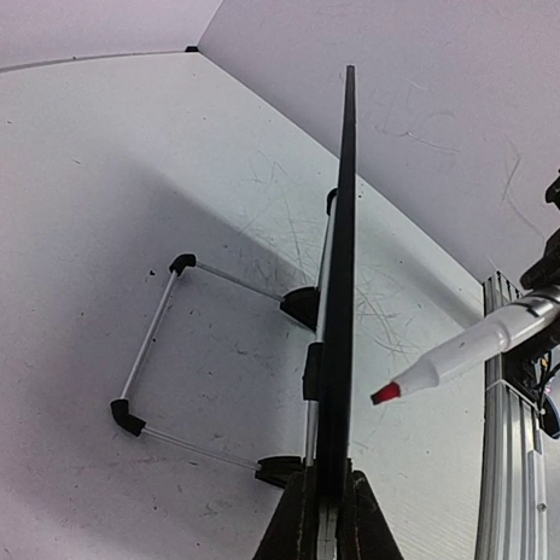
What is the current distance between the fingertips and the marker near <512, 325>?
Around 0.06 m
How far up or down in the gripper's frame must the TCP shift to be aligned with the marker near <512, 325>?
0.04 m up
